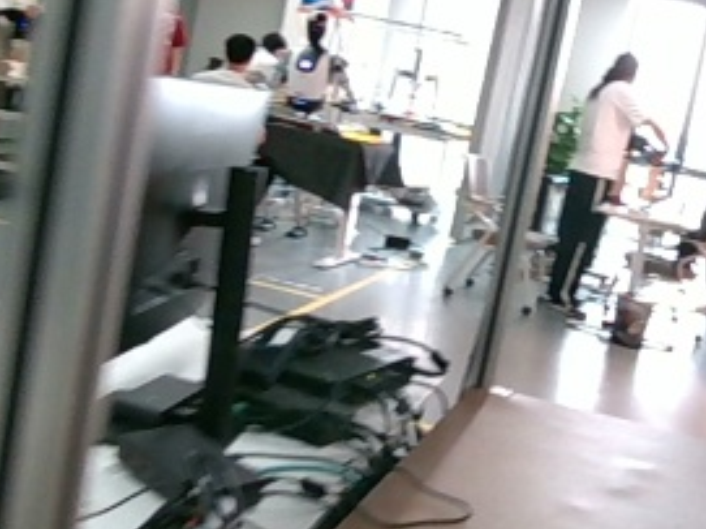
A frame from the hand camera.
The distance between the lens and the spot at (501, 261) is 157.1 centimeters.
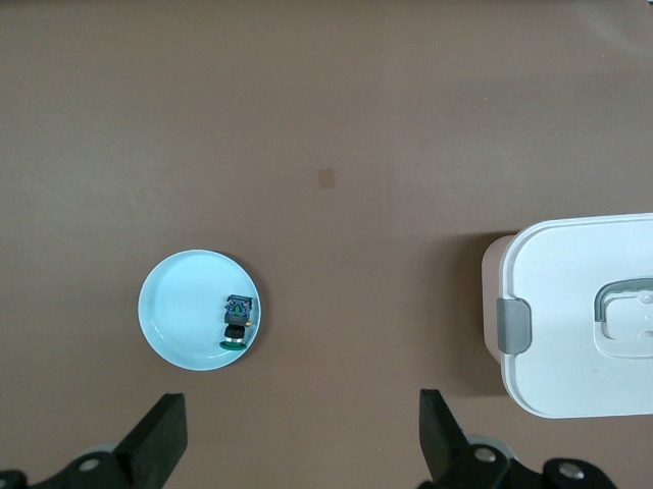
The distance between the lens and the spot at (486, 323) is 57.4 centimeters.
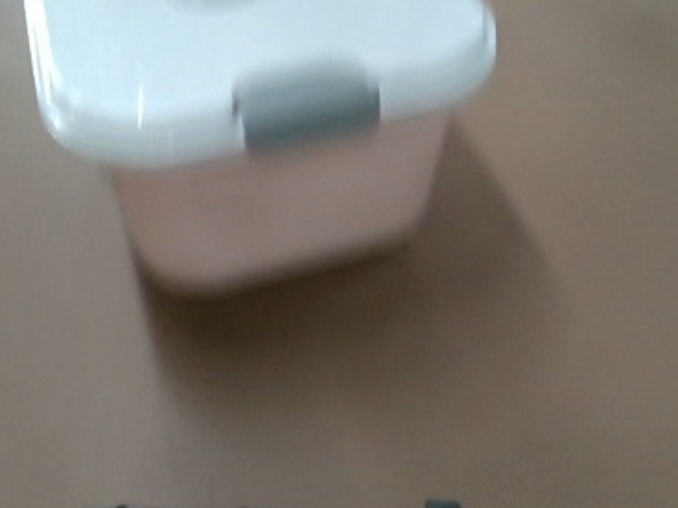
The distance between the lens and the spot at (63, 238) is 47.5 centimeters.
